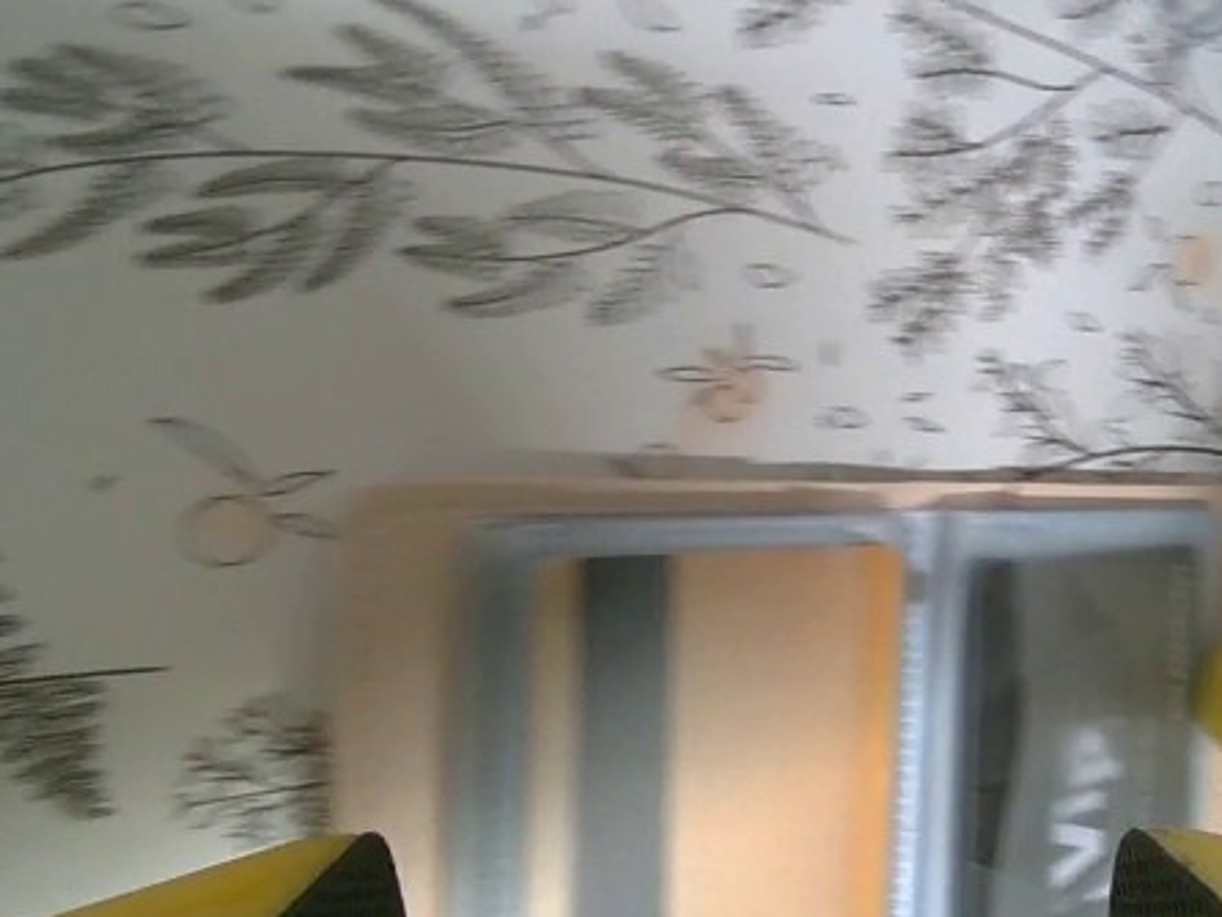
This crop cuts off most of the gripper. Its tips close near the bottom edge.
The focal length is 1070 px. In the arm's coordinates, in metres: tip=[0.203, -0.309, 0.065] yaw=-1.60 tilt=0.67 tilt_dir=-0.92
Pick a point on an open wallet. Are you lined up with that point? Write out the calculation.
Open wallet: at (407, 654)
Going straight down, the gripper lands at: (576, 764)
Error right in the picture: about -0.017 m
Error up in the picture: about 0.014 m
Picture right, in the arm's axes = (cos(yaw), sin(yaw)) = (cos(-1.60), sin(-1.60)) = (-0.029, -1.000)
Picture up, in the arm's axes = (-sin(yaw), cos(yaw)) = (1.000, -0.029)
Move = error right * picture right + error up * picture up = -0.017 * (-0.029, -1.000) + 0.014 * (1.000, -0.029) = (0.014, 0.017) m
Target = tip + move = (0.203, -0.309) + (0.014, 0.017) = (0.217, -0.292) m
Length of the move = sqrt(0.014^2 + 0.017^2) = 0.022 m
Lined up (within 0.02 m)? 0.022 >= 0.02, so no
